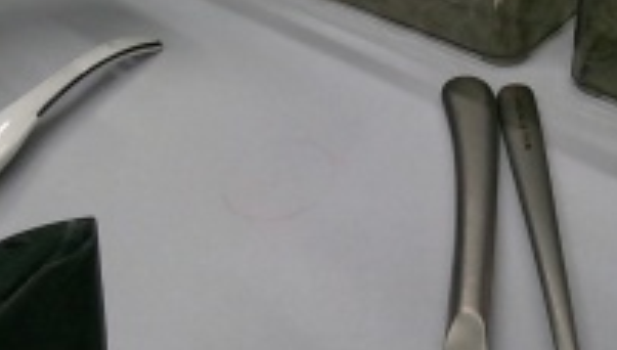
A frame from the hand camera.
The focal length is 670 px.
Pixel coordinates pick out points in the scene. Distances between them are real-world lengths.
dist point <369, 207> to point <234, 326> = 5.6 centimetres
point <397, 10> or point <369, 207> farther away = point <397, 10>
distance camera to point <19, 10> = 36.6 centimetres
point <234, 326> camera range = 18.7 centimetres
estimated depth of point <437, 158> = 22.0 centimetres
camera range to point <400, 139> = 23.0 centimetres
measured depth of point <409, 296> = 18.2 centimetres
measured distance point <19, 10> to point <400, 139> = 24.1 centimetres
